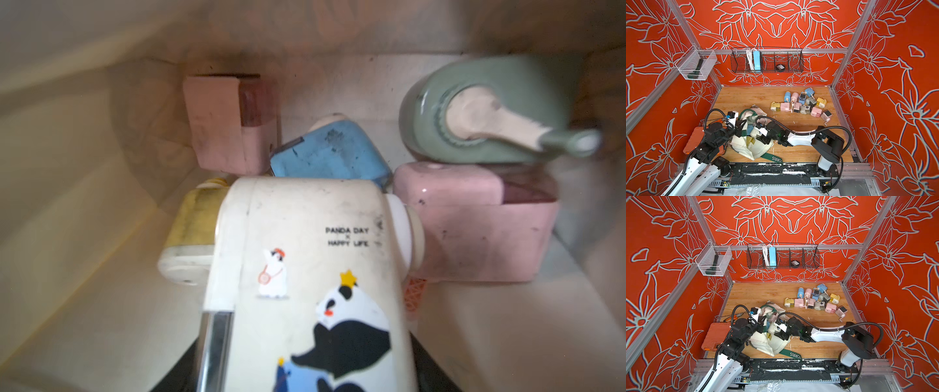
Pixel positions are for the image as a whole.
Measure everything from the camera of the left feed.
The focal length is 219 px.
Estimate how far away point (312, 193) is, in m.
0.086
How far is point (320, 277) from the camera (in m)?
0.071
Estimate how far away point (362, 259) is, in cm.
7.4
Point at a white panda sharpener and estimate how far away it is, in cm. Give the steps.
Location: (311, 272)
Opposite edges: (206, 284), (401, 284)
Apparent size = 401 - 206 = 195 px
Real size: about 6.3 cm
Depth = focal length * real size / apparent size = 219 * 6.3 / 195 = 7.1 cm
